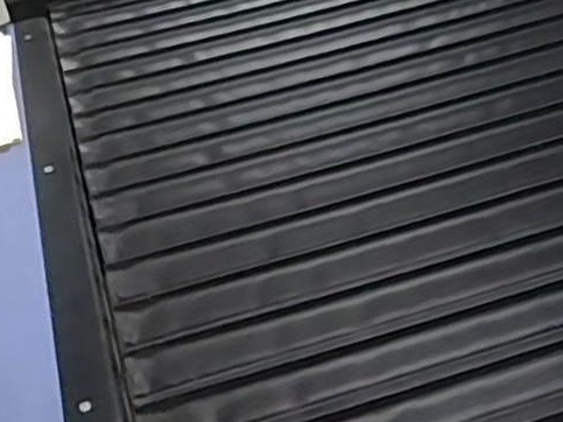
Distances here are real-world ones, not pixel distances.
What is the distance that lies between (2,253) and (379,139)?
1.141ft

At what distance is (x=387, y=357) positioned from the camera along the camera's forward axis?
1.777 feet

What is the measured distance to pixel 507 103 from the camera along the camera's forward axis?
0.75 metres

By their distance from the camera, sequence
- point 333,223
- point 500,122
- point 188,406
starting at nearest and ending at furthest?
point 188,406
point 333,223
point 500,122

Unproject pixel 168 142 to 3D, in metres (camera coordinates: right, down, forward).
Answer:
(-0.107, -0.065, 0.741)

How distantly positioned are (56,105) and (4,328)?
30.0cm

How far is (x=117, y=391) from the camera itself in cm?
53.2

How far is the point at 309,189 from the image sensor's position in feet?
2.19

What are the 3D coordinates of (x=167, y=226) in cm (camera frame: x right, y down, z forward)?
(-9.6, 1.3, 65.8)

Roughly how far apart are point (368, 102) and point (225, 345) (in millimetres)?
307

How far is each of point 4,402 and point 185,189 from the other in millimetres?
247

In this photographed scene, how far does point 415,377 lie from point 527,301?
109mm

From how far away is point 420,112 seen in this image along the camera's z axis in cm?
75.5

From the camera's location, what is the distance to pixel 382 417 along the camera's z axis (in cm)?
50.5

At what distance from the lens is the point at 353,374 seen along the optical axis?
533 mm

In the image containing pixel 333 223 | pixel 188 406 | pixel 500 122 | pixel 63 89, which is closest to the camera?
pixel 188 406

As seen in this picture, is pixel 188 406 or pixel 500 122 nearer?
pixel 188 406

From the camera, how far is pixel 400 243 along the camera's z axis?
606mm

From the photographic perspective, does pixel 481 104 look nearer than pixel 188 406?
No

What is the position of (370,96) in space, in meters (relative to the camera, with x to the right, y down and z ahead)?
(0.086, -0.111, 0.765)

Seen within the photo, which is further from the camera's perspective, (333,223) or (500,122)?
(500,122)

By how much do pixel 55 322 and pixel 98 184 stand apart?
16.1cm

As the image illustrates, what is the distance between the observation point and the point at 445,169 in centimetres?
68.9
